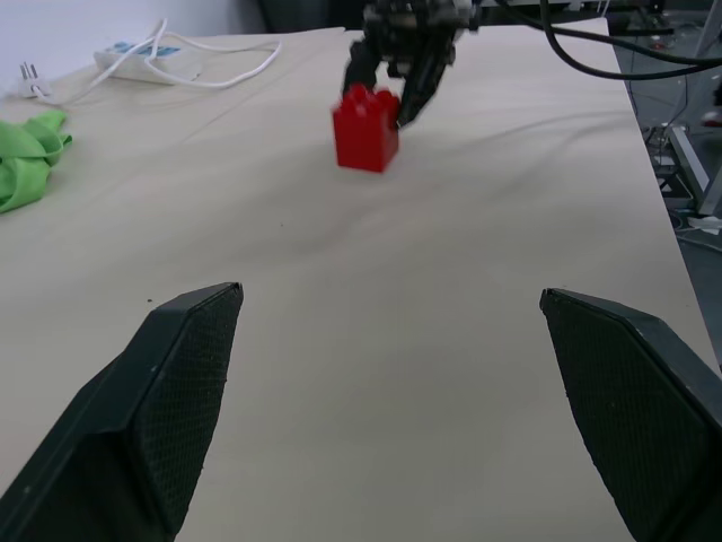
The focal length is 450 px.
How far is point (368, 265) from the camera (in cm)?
25.9
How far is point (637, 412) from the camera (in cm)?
6.8
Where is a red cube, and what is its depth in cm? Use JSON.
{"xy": [366, 127], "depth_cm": 33.2}
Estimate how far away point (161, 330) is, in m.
0.070
